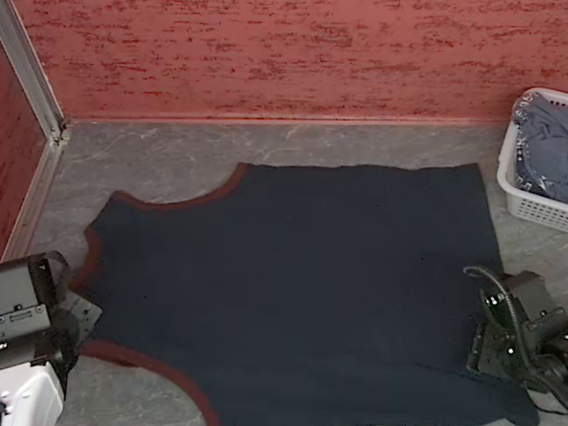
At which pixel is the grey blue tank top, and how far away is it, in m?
(558, 154), 1.037 m
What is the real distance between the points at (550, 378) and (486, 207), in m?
0.495
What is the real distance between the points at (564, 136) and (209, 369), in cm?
68.4
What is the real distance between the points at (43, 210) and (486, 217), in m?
0.782
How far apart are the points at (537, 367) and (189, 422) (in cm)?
48.0
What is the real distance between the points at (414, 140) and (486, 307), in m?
0.530
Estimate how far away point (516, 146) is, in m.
1.090
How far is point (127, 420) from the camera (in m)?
0.871
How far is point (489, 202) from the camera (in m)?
1.118
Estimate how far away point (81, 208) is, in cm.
110.6
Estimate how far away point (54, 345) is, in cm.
60.4
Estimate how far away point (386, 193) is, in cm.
113.8
